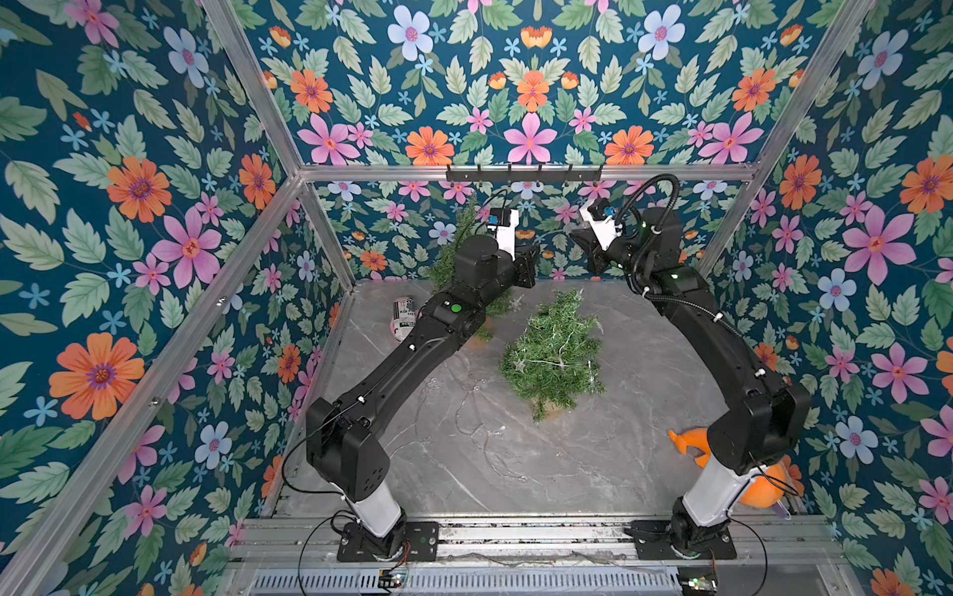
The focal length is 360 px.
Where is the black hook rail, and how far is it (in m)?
(571, 175), 0.934 m
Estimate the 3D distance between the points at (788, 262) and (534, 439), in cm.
75.4
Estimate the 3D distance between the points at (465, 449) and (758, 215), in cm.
98.1
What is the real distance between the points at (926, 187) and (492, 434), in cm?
92.5
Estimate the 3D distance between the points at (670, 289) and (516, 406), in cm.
51.8
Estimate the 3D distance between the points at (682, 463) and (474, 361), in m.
0.579
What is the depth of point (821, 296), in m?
0.789
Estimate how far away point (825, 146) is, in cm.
77.1
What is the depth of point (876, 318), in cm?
67.5
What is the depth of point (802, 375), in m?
0.847
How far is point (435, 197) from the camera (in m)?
1.023
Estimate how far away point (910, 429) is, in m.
0.619
